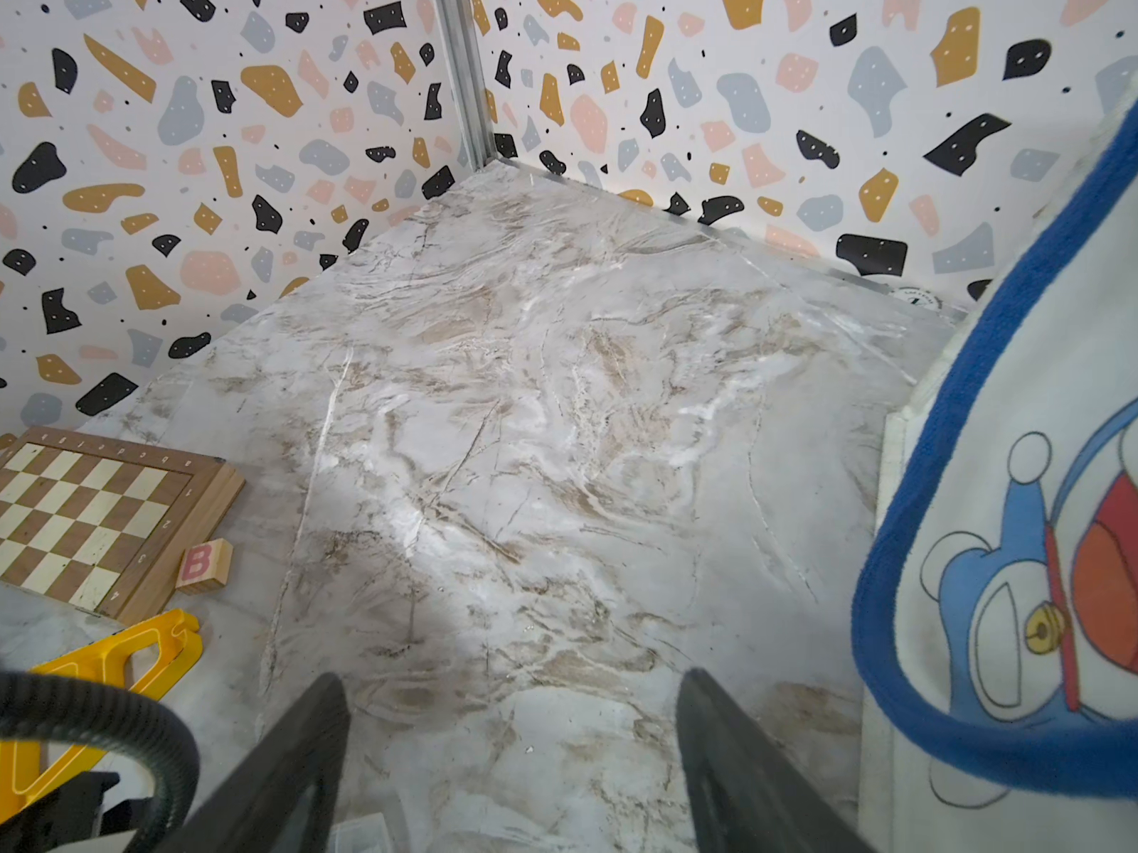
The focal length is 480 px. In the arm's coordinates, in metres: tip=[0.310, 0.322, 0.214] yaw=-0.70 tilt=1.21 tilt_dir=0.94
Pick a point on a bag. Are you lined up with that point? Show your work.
Bag: at (1059, 457)
Spot straight below the gripper: (579, 812)
Error right in the image ≈ 0.200 m
Error up in the image ≈ 0.091 m
Image right, in the arm's axes = (cos(yaw), sin(yaw)) = (cos(-0.70), sin(-0.70)) = (0.765, -0.644)
Image up, in the arm's axes = (-sin(yaw), cos(yaw)) = (0.644, 0.765)
Move = error right × image right + error up × image up = 0.200 × (0.765, -0.644) + 0.091 × (0.644, 0.765) = (0.212, -0.059) m
Goal = tip + move = (0.310, 0.322) + (0.212, -0.059) = (0.522, 0.263) m
Distance to move = √(0.212² + (-0.059)²) = 0.220 m
Lined up (within 0.02 m)? 0.220 ≥ 0.02, so no
